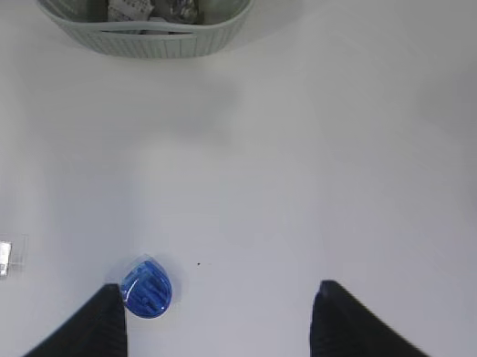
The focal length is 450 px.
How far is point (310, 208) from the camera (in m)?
0.38
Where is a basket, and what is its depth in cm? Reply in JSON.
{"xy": [225, 26], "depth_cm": 28.5}
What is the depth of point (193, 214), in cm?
37.0
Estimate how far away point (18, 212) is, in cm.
36.1
